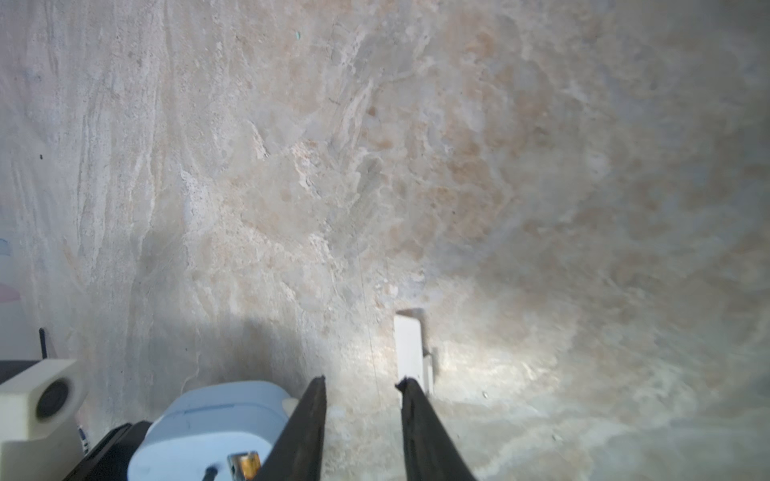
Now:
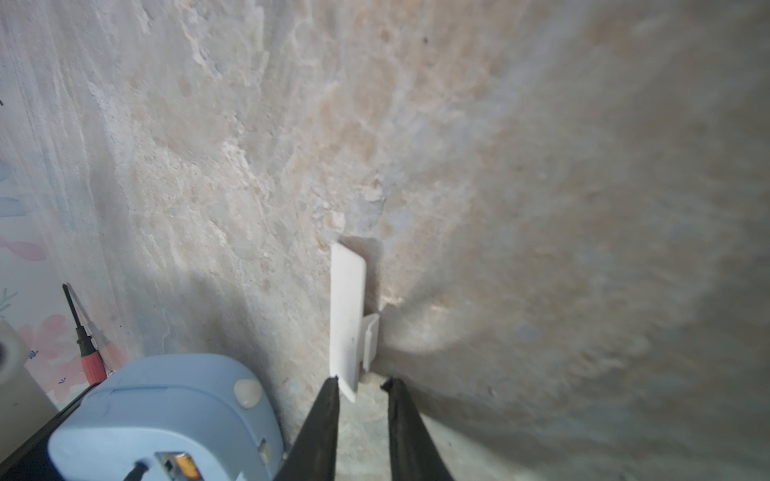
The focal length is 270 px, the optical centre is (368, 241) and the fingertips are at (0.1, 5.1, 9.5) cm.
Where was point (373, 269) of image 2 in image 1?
[423, 325]
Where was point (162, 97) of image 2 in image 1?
[262, 197]
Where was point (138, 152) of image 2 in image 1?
[220, 226]
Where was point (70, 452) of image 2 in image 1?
[149, 465]
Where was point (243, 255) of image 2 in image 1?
[308, 308]
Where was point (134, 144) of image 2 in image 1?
[218, 220]
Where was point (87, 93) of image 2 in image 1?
[176, 177]
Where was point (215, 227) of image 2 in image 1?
[285, 287]
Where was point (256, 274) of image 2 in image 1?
[317, 322]
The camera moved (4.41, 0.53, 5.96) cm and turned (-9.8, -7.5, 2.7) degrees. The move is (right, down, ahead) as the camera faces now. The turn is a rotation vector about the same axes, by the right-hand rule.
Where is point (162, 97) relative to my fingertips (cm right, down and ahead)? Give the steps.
Same point in image 1: (262, 197)
Lens distortion: small
With the camera's turn undone = (262, 197) rotated by (9.8, 7.5, -2.7) degrees = (295, 155)
Shift in x = 295 − 162 = 133 px
Pixels from centre = 295 − 368 = -73 px
Depth = (focal length × move right − pixels from centre × move ahead) ÷ shift = (270 × 4.41 − (-73) × 5.96) ÷ 133 = (1190.7 − (-435.08)) ÷ 133 = 1625.78 ÷ 133 = 12.2 cm
Right of the camera ≈ -9.3 cm
Down from the camera ≈ -6.1 cm
Offset = (right, down, depth) − fingertips = (-9.3, -6.1, 12.2) − (0.1, 5.1, 9.5) = (-9.4, -11.2, 2.7) cm
If I closed now, would that point be between the fingertips? no
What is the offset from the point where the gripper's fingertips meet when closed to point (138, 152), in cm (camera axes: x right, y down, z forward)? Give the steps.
Same point in image 1: (220, 226)
Lens distortion: small
With the camera's turn undone = (220, 226) rotated by (9.8, 7.5, -2.7) degrees = (259, 187)
Shift in x = 259 − 138 = 121 px
Pixels from centre = 259 − 368 = -109 px
Depth = (focal length × move right − pixels from centre × move ahead) ÷ shift = (270 × 4.41 − (-109) × 5.96) ÷ 121 = (1190.7 − (-649.64)) ÷ 121 = 1840.34 ÷ 121 = 15.2 cm
Right of the camera ≈ -12.9 cm
Down from the camera ≈ -4.6 cm
Offset = (right, down, depth) − fingertips = (-12.9, -4.6, 15.2) − (0.1, 5.1, 9.5) = (-13.0, -9.7, 5.7) cm
If I closed now, would that point be between the fingertips? no
